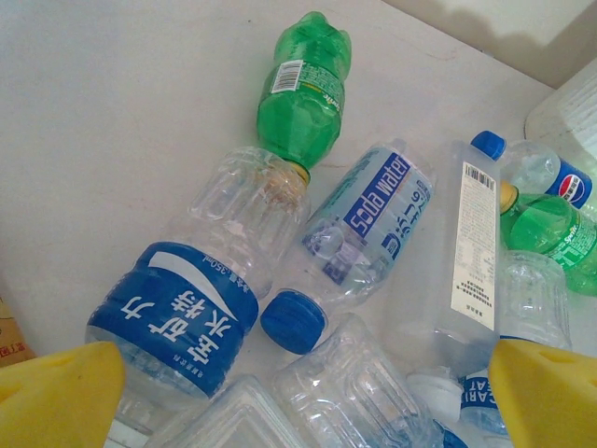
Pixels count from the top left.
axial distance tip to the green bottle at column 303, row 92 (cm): 18.0
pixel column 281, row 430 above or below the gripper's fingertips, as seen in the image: below
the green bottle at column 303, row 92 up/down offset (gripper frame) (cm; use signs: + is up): +4.6
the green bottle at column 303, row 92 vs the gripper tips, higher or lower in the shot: higher
